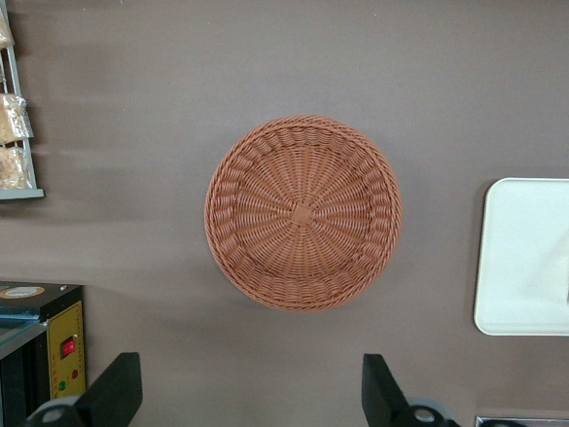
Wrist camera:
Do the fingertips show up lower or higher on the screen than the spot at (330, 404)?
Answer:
In the photo, the fingertips appear higher than the spot at (330, 404).
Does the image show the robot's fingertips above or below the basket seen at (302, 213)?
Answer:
The robot's fingertips appear below the basket seen at (302, 213) in the image.
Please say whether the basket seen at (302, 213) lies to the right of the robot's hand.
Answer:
Yes
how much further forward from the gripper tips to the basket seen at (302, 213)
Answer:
44.7 centimetres in the pointing direction.
